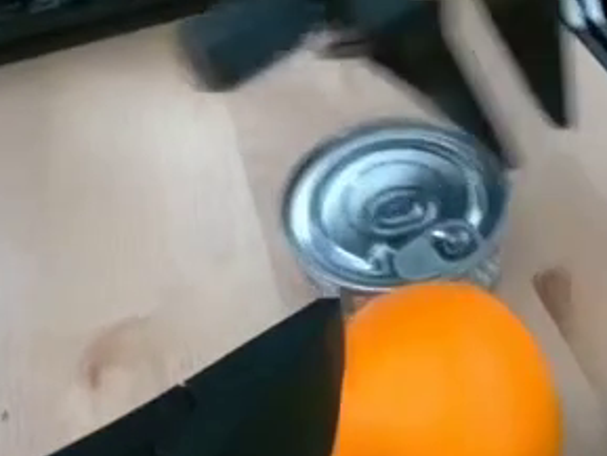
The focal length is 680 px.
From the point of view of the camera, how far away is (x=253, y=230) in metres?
0.30

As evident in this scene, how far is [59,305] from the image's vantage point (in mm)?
300

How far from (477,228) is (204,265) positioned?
4.84 inches

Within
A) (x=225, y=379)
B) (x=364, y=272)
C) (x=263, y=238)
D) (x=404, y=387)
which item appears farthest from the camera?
(x=263, y=238)

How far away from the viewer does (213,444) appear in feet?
0.22

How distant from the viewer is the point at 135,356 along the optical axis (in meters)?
0.28

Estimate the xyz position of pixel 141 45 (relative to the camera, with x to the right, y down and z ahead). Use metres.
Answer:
(-0.089, -0.104, 0.409)

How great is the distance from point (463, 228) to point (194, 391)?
0.16m

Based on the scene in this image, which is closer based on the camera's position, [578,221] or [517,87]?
[578,221]

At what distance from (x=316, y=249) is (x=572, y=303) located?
101mm

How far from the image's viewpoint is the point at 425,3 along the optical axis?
19.5cm

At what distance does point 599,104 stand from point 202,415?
28.9cm

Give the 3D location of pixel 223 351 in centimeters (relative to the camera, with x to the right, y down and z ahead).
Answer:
(-2.8, 4.6, 26.9)

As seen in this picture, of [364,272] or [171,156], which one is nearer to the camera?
[364,272]

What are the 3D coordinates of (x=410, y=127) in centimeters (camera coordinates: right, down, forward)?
(3.8, -3.6, 24.0)

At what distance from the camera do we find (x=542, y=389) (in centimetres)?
17.3

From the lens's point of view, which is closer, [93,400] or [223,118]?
[93,400]

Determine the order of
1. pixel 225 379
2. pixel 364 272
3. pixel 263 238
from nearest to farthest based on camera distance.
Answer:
1. pixel 225 379
2. pixel 364 272
3. pixel 263 238

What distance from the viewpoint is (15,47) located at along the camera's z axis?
1.365ft

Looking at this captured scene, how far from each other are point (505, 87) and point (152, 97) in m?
0.18

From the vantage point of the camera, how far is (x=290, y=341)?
0.09 m

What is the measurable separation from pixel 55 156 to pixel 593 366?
0.888 feet

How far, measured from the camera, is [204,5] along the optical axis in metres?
0.41
